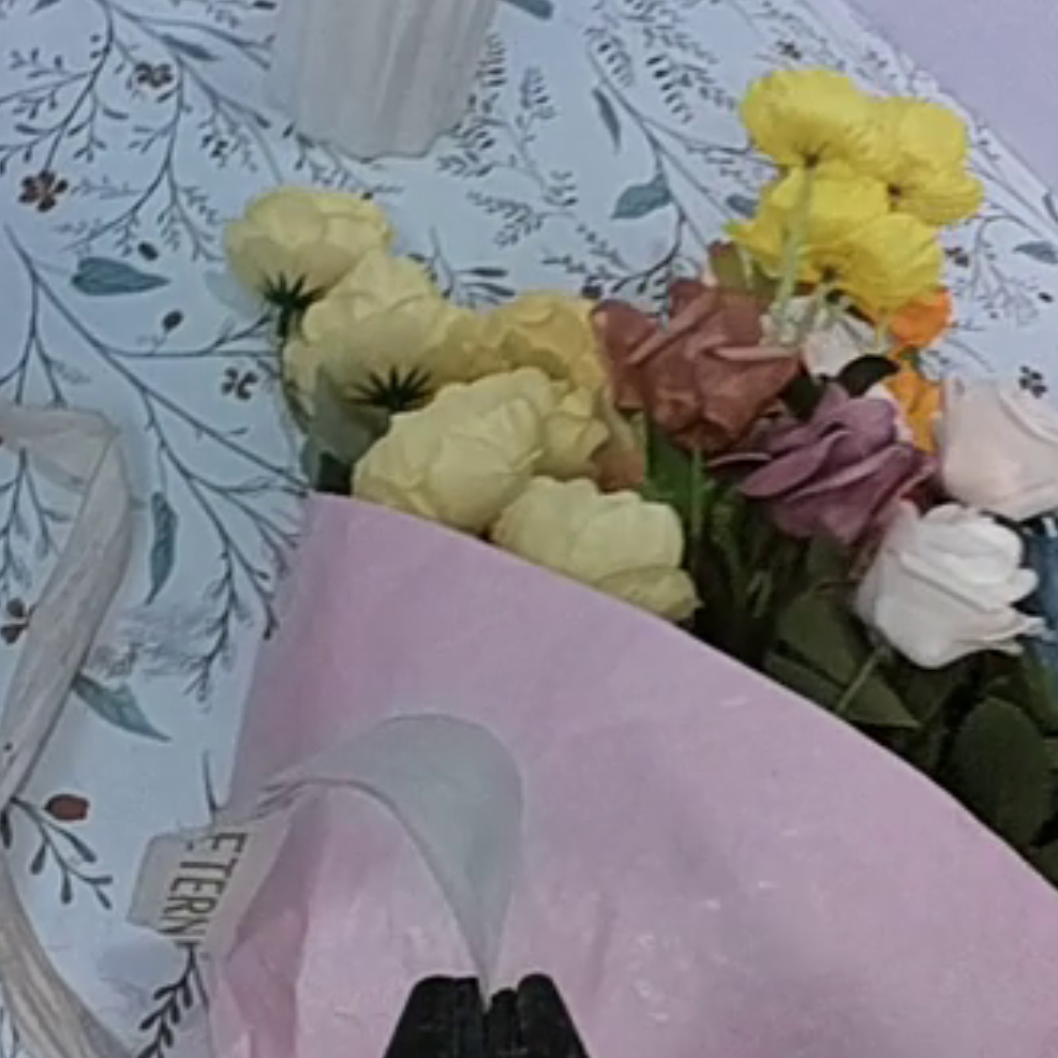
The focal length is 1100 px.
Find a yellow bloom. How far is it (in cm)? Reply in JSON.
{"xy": [615, 541], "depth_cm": 23.3}
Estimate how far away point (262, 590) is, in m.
0.31
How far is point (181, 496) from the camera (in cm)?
31.8
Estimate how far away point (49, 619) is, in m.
0.29
